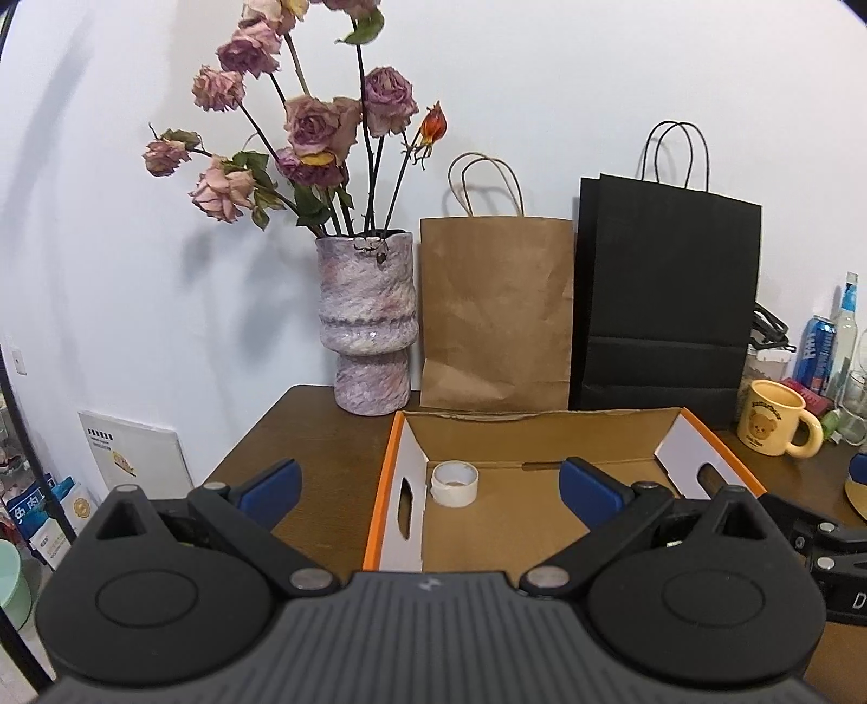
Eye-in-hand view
Wider than 0.03 meters? I mean the white tape roll at pixel (454, 483). -> yes
Compute the norm of the vector from the brown paper bag at pixel (495, 313) to the white tape roll at pixel (454, 483). -> Just about 0.243 meters.
Where along the depth axis is the black paper bag at pixel (666, 293), counting from the camera? -> Its depth is about 0.443 meters.
How far away from the viewer does the brown paper bag at pixel (495, 313) sit? -> Depth: 0.525 meters.
Looking at this photo, what's the depth of the white tape roll at pixel (454, 483)? -> About 0.374 meters.
How far away from the viewer does the open cardboard box at pixel (542, 420) sit? -> Its depth is about 0.416 meters.
